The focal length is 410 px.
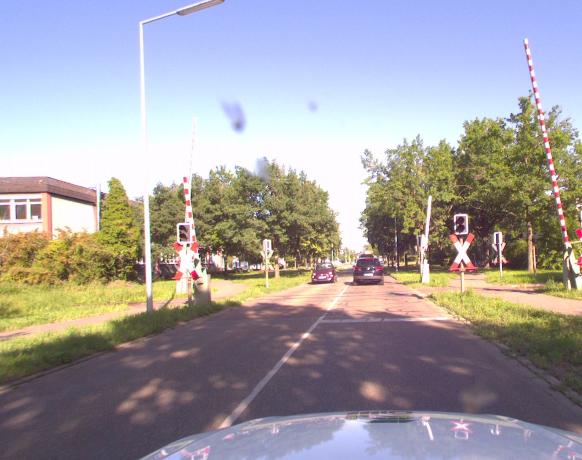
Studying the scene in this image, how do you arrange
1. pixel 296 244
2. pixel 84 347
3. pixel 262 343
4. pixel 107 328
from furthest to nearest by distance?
pixel 296 244
pixel 107 328
pixel 84 347
pixel 262 343

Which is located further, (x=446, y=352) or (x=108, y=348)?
(x=108, y=348)

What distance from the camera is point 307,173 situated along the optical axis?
123ft

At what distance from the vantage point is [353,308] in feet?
41.0

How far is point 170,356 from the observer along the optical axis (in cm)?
733

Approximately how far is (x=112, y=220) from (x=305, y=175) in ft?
49.7

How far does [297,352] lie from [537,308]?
6507 mm

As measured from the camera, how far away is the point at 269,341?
7.88 metres

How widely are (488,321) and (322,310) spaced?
18.1 feet

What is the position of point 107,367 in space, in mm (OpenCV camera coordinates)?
(-2751, 2138, 7004)

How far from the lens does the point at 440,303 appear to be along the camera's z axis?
12.1m

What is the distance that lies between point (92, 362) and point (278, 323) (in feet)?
13.1

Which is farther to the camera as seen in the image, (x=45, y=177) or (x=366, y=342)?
(x=45, y=177)

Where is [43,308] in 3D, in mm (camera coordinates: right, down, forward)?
(-8675, 2877, 16923)

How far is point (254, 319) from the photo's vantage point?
11366 millimetres

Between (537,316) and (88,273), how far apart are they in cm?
2809

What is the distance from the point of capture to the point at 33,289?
85.7ft

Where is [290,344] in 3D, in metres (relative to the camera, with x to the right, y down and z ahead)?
(0.06, 2.03, 7.40)

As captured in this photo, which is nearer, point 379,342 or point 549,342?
point 549,342

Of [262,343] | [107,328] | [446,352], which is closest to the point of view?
[446,352]

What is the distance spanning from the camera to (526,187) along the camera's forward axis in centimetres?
2330

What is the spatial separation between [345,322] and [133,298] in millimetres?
15356

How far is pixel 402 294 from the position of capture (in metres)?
16.6
